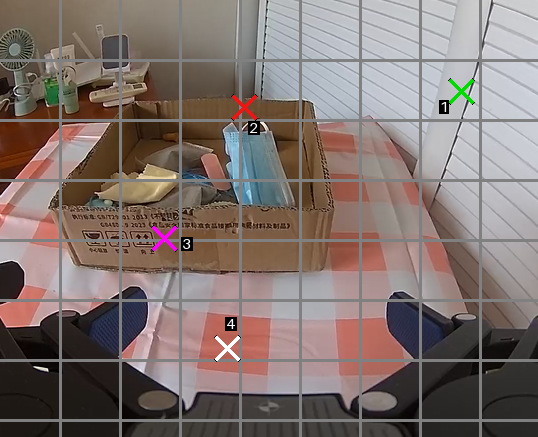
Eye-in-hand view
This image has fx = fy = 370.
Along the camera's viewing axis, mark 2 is 49.9 centimetres out.
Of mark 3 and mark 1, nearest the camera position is mark 3.
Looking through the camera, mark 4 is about 29.3 centimetres away.
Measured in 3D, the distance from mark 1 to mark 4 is 38.5 centimetres.
